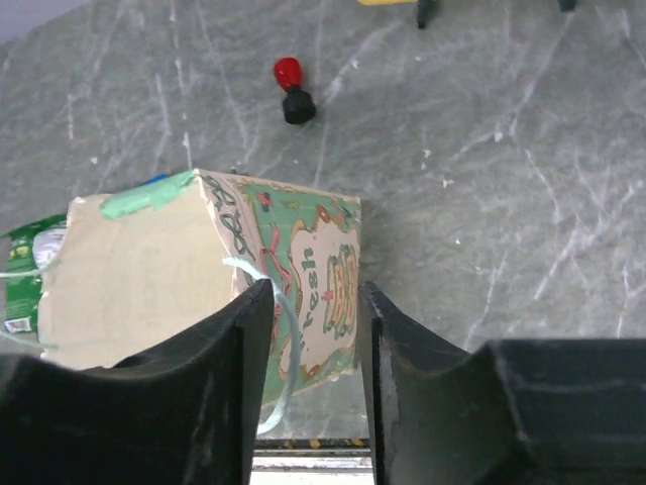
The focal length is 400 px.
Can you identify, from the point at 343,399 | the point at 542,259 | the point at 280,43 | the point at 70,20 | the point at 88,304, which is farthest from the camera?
the point at 70,20

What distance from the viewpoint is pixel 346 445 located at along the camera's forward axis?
473 mm

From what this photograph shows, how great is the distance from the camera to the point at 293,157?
51.3cm

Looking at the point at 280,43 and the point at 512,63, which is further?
the point at 280,43

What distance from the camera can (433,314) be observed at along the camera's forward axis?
44.6 cm

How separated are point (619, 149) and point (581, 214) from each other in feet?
0.243

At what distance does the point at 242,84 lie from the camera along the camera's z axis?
543mm

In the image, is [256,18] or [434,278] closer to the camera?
[434,278]

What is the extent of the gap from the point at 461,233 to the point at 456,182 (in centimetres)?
5.8

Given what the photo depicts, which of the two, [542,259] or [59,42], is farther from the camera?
[59,42]

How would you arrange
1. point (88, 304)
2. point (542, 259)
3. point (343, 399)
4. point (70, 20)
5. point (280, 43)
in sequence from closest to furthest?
point (88, 304) → point (542, 259) → point (343, 399) → point (280, 43) → point (70, 20)

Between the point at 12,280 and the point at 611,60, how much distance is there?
767 millimetres

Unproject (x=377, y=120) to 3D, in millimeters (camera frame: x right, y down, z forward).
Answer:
(56, -143, 479)

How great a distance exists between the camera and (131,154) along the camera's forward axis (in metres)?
0.602

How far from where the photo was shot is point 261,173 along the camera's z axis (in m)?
0.527

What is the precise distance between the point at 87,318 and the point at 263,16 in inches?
17.50

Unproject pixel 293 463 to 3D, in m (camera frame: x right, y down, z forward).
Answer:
(-0.047, 0.279, 0.493)

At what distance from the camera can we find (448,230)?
0.445 meters

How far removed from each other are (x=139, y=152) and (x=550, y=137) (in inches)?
21.74

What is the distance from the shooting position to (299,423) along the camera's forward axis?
0.492 metres

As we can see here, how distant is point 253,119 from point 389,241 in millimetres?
247

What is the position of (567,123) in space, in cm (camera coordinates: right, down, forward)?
(24.8, -12.1, 41.1)

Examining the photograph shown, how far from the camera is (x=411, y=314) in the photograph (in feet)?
1.490
